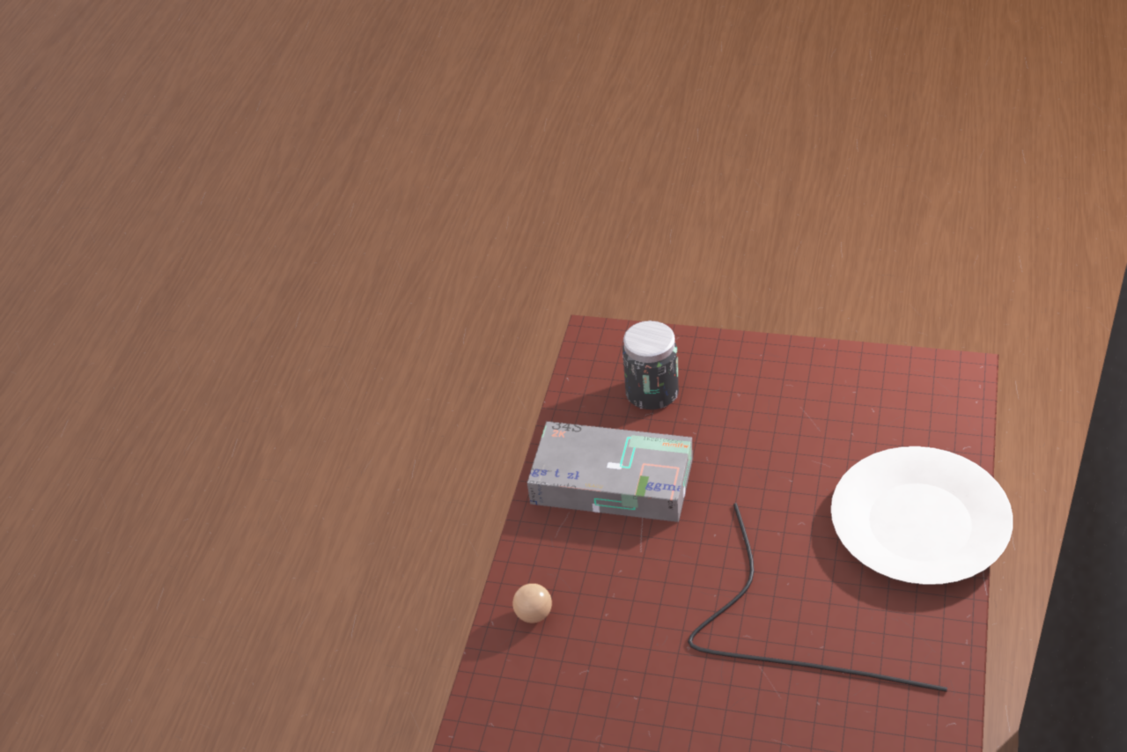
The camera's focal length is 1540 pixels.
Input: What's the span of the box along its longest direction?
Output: 0.18 metres.
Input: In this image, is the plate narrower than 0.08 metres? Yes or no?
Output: No.
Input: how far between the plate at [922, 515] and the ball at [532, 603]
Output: 0.46 metres.
